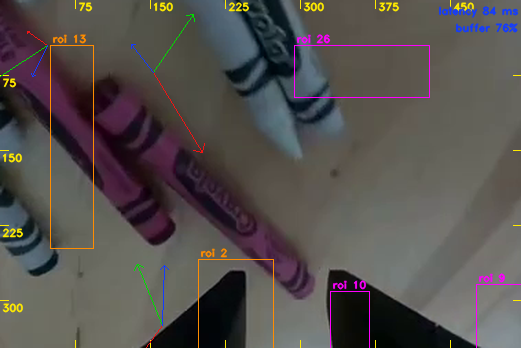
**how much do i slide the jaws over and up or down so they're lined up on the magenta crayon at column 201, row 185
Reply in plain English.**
The offset is 21 mm to the left and 25 mm up.

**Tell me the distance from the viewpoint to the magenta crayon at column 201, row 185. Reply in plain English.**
About 102 mm from the camera.

